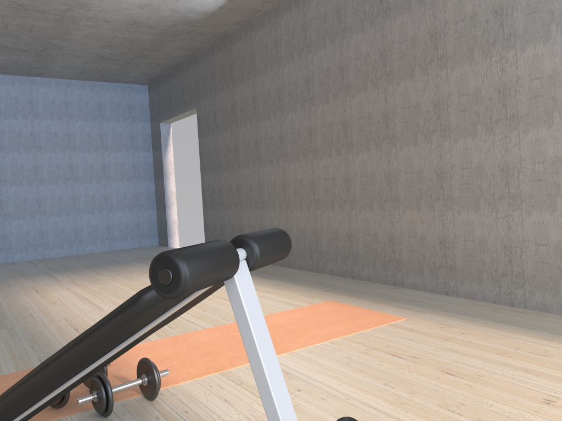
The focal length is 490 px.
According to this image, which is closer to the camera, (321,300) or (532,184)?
(532,184)

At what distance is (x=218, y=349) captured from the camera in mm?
2618

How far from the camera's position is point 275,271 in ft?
16.5

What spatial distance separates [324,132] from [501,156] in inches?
71.2

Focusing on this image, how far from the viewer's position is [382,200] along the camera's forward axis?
401 cm

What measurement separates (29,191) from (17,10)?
328 cm

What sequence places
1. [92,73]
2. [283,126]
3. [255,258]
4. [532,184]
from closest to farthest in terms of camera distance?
[255,258], [532,184], [283,126], [92,73]

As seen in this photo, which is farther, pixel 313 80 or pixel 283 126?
pixel 283 126

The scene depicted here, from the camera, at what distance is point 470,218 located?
11.0 ft

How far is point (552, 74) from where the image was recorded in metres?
2.83

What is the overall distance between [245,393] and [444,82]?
8.35 feet

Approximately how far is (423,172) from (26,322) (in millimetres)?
3090

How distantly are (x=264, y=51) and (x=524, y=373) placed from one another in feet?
13.8

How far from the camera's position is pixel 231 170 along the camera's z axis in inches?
240

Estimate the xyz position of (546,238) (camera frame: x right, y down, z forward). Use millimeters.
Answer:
(1596, 167, 2927)

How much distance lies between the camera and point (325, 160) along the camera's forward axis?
459 centimetres

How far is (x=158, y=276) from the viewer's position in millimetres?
814

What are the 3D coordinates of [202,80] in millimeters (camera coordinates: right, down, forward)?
(-1061, -1762, 6605)

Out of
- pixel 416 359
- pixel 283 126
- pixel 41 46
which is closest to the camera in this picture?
pixel 416 359

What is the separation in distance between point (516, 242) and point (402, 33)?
1768 millimetres

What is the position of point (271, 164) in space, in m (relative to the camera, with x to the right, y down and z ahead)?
(-0.11, -0.51, 5.35)

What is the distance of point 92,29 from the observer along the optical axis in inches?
216

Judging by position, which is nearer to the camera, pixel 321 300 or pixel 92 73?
pixel 321 300
